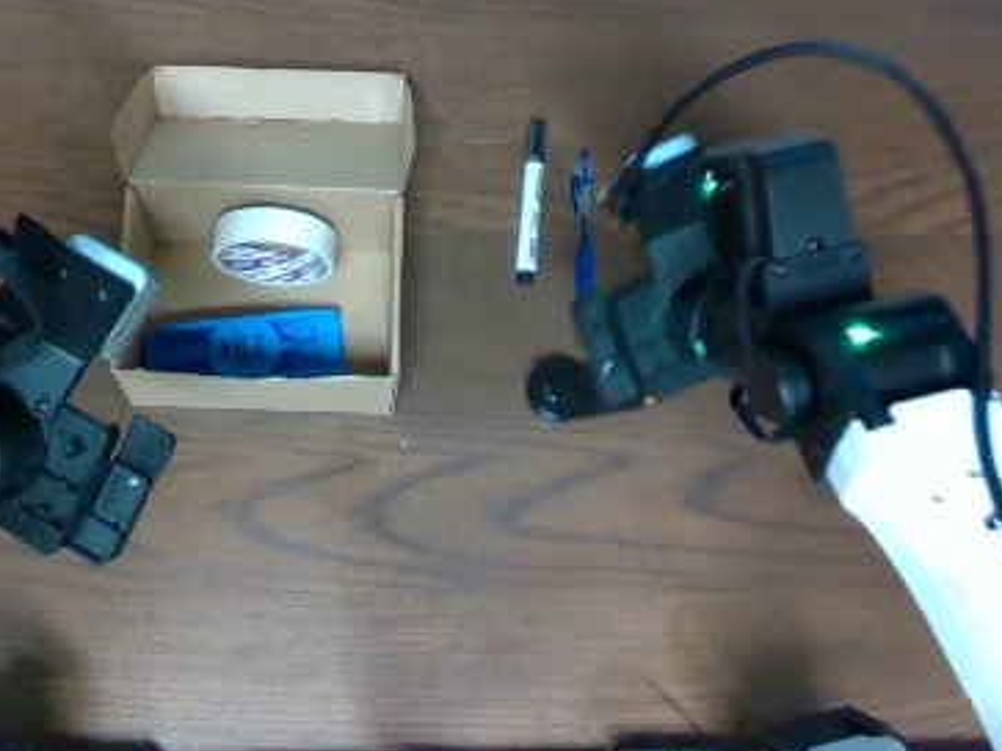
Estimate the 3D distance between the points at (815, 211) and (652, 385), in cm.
16.3
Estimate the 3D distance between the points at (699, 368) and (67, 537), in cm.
36.4
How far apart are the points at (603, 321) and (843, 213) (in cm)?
17.0
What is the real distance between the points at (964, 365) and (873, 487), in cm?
6.4
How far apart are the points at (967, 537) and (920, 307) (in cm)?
10.7
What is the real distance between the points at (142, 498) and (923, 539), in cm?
32.2
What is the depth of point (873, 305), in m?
0.55
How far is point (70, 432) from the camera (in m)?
0.54
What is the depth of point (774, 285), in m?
0.58
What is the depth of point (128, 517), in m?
0.56
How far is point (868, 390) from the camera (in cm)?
51.6
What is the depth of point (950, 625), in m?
0.49
